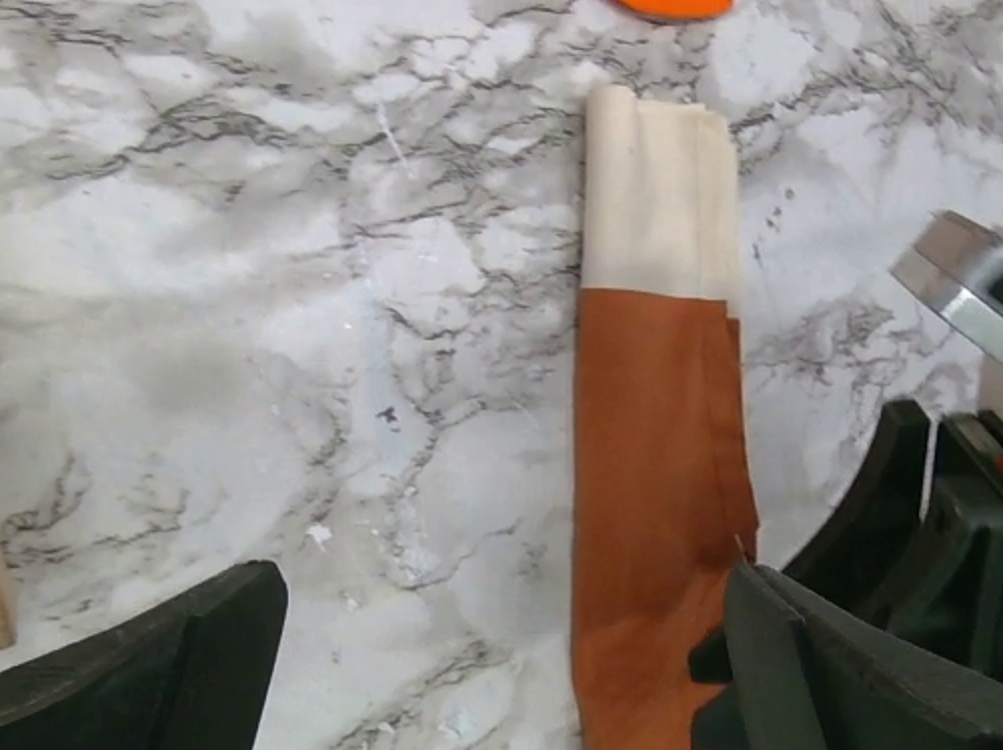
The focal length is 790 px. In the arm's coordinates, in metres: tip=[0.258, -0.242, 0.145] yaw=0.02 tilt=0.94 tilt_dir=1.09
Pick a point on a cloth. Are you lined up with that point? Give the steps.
Cloth: pixel (665, 513)
Going straight down, the gripper lands at: (297, 511)
Gap right in the image ≈ 0.149 m
Gap up in the image ≈ -0.009 m
Image right, in the arm's axes = (cos(yaw), sin(yaw)) = (cos(0.02), sin(0.02)) = (1.000, 0.020)
Image up, in the arm's axes = (-sin(yaw), cos(yaw)) = (-0.020, 1.000)
Move = gap right · image right + gap up · image up = 0.149 · (1.000, 0.020) + (-0.009) · (-0.020, 1.000) = (0.149, -0.006) m
Goal = tip + move = (0.258, -0.242) + (0.149, -0.006) = (0.407, -0.248) m
Length of the move = √(0.149² + (-0.006)²) = 0.149 m
Lined up (within 0.02 m)? 0.149 ≥ 0.02, so no
